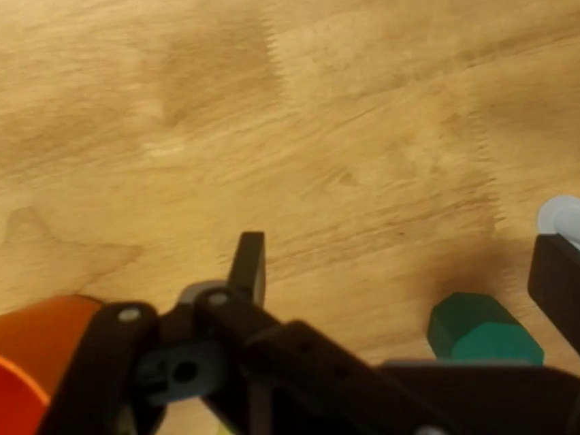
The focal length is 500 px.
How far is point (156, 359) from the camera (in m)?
0.106
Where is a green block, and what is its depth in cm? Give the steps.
Pixel: (495, 340)
Edge pixels: (428, 326), (526, 329)
Size in the image = √((526 - 428)² + (329 - 326)²) = 98 px
Actual size ≈ 4.3 cm
Distance = focal length × actual size / size in the image = 500 × 4.3 / 98 = 21.9 cm
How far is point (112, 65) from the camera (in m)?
0.231
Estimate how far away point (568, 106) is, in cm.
22.7
